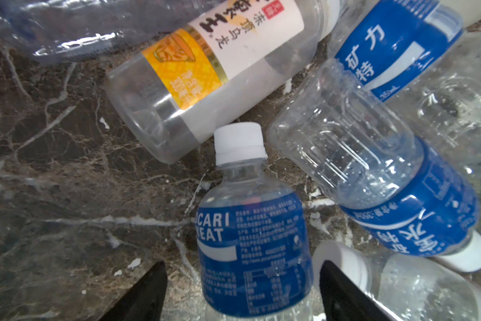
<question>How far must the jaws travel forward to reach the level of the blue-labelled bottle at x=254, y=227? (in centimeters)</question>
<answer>0.5</answer>
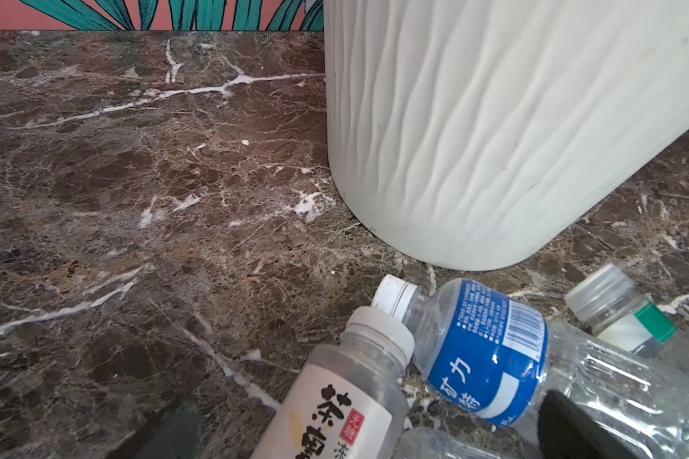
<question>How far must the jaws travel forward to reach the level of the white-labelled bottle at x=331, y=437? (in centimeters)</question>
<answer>2.8</answer>
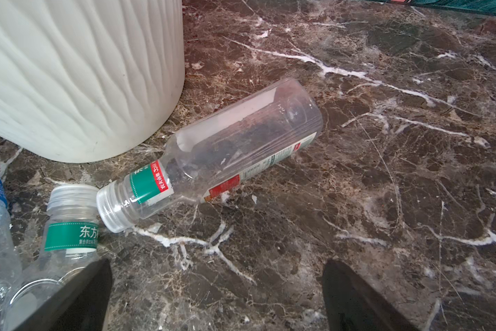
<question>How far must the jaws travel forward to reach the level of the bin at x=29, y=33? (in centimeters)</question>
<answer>6.2</answer>
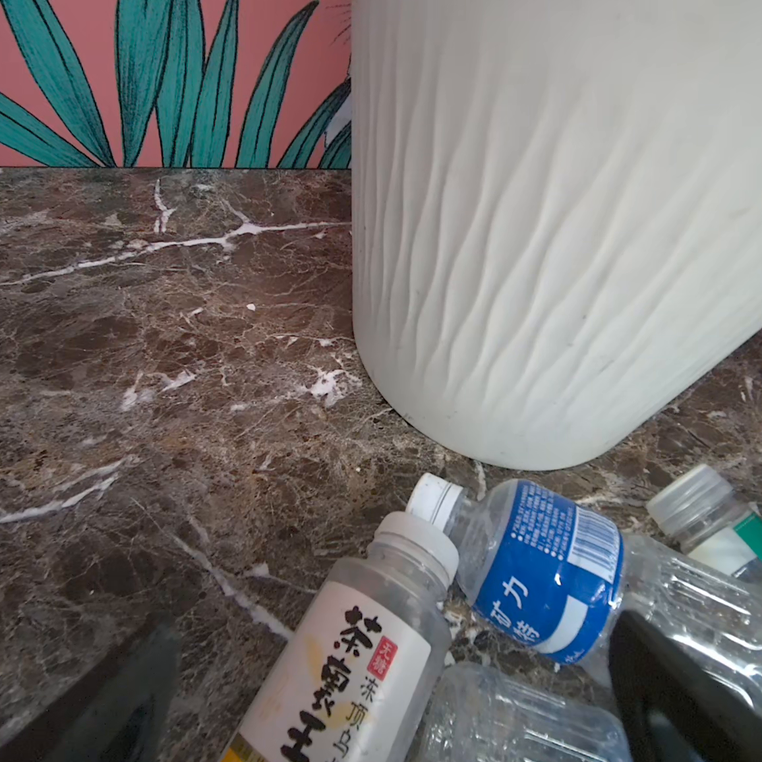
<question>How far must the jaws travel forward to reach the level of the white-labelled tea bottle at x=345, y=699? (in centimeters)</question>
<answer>2.6</answer>
